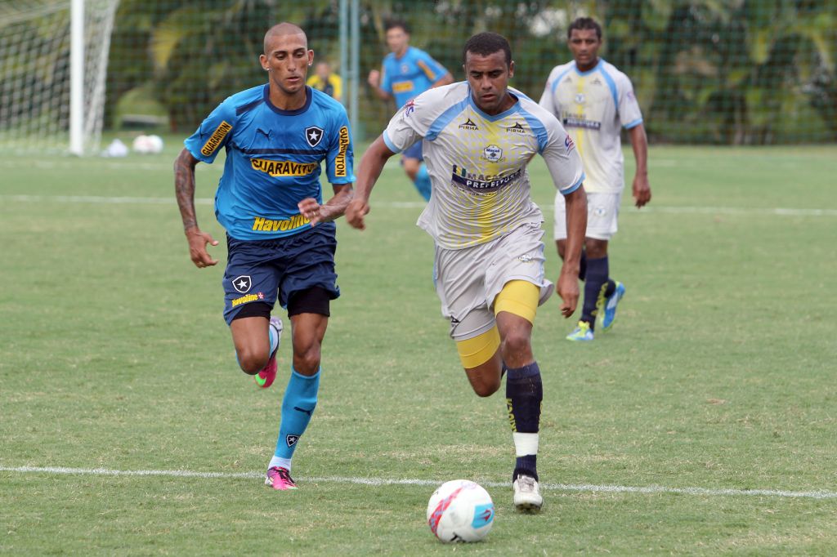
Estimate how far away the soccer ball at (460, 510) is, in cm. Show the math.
Edge pixels: (426, 510), (494, 510)
Real size ≈ 25.5 cm
Apparent size = 494 − 426 = 68 px
Focal length ≈ 2620 px
Distance = focal length × real size / apparent size = 2620 × 25.5 / 68 = 982.5 cm
